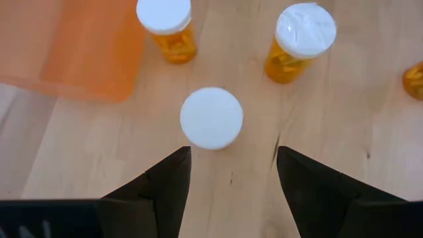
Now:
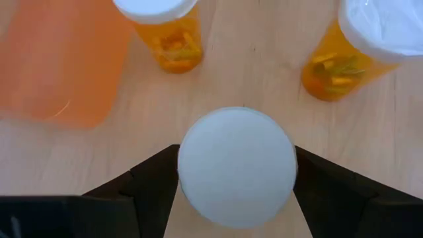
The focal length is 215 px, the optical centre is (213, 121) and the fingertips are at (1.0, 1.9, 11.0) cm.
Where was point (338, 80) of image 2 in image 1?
[288, 69]
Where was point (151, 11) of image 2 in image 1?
[163, 28]
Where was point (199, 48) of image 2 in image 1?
[194, 47]
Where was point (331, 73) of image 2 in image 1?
[283, 64]
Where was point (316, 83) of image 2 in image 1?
[274, 71]
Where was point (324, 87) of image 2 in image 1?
[279, 74]
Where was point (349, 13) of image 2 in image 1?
[278, 29]
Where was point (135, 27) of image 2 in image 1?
[153, 36]
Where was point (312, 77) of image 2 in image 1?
[271, 67]
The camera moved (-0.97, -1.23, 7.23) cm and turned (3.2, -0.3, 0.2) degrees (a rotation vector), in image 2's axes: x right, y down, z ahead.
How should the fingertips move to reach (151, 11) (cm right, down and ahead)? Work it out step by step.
Match in image 1: (163, 28)
Lens distortion: small
Corrected for the turn = (163, 28) rotated by (-3.2, 0.3, -0.2) degrees = (165, 42)
Disparity in y = 42 - 11 = 31 px
Pixels from centre = 42 - 121 = -79 px
Depth = (focal length * move down - pixels from centre * move ahead) / disparity = (215 * (-1.23) - (-79) * 7.23) / 31 = (-264.45 - (-571.17)) / 31 = 306.72 / 31 = 9.9 cm
Right of the camera = (x - centre x) * depth / focal length = (151 - 213) * 9.9 / 215 = -2.9 cm
Down from the camera = (y - centre y) * depth / focal length = (11 - 121) * 9.9 / 215 = -5.1 cm
Offset = (right, down, depth) - fingertips = (-2.9, -5.1, 9.9) - (1.0, 1.9, 11.0) = (-3.9, -7.0, -1.1) cm
Between the fingers? no
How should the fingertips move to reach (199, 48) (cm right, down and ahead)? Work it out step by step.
Match in image 1: (194, 47)
Lens distortion: small
Corrected for the turn = (194, 47) rotated by (-3.2, 0.3, -0.2) degrees = (195, 60)
Disparity in y = 60 - 48 = 12 px
Pixels from centre = 60 - 121 = -61 px
Depth = (focal length * move down - pixels from centre * move ahead) / disparity = (215 * (-1.23) - (-61) * 7.23) / 12 = (-264.45 - (-441.03)) / 12 = 176.58 / 12 = 14.7 cm
Right of the camera = (x - centre x) * depth / focal length = (199 - 213) * 14.7 / 215 = -1.0 cm
Down from the camera = (y - centre y) * depth / focal length = (48 - 121) * 14.7 / 215 = -5.0 cm
Offset = (right, down, depth) - fingertips = (-1.0, -5.0, 14.7) - (1.0, 1.9, 11.0) = (-2.0, -6.9, 3.7) cm
Between the fingers? no
